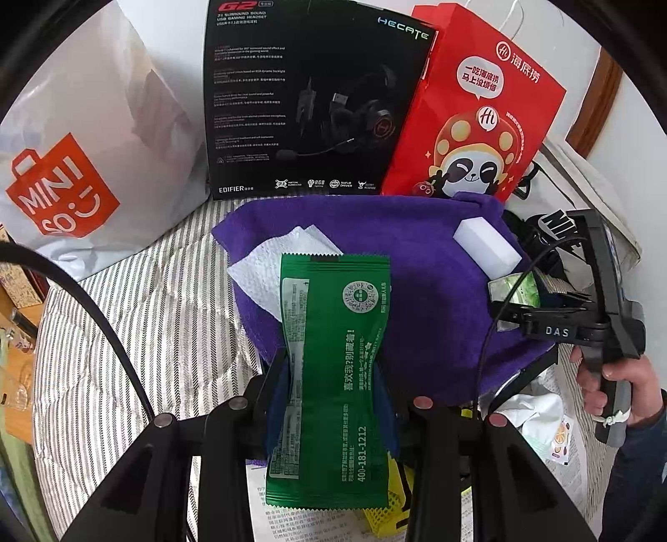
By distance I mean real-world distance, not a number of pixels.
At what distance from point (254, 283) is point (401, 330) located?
12.4 cm

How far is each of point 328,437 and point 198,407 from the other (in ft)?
0.362

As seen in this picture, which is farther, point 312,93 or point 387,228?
point 387,228

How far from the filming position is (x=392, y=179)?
288 mm

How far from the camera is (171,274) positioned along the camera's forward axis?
8.07 inches

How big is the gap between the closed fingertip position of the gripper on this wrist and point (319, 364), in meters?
0.019

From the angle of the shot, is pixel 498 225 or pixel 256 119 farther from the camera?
pixel 498 225

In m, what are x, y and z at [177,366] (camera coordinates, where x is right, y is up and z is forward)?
(-0.116, -0.059, 0.163)

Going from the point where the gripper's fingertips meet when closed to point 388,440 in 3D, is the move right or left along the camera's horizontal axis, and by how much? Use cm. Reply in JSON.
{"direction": "right", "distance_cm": 2.0}

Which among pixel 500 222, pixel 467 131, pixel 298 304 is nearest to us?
pixel 298 304

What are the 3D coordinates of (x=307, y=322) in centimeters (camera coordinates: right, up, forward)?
(-1.1, -1.6, 11.9)

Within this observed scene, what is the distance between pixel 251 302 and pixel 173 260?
0.117m

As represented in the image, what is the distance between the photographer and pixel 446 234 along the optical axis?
29.1 centimetres

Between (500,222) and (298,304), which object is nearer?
(298,304)

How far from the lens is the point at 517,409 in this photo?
14.6 cm

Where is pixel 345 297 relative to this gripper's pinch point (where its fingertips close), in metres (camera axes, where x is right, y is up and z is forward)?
(0.008, 0.031, -0.009)

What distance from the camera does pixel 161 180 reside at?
7.01 inches

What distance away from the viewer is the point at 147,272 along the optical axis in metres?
0.201

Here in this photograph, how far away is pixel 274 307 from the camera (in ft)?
0.558

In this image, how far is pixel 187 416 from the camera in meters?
0.145

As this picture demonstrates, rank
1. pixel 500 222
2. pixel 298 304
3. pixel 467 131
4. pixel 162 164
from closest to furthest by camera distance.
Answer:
pixel 298 304 → pixel 162 164 → pixel 467 131 → pixel 500 222

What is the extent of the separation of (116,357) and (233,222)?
0.516 feet

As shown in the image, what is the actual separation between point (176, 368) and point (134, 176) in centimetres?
15.5

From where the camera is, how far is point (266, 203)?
218mm

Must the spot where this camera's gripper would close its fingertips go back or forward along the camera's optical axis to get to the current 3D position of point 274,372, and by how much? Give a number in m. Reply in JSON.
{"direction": "back", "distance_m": 0.035}

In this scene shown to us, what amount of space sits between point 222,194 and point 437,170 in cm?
25.8

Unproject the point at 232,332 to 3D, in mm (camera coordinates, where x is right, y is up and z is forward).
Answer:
(-76, -34, 188)
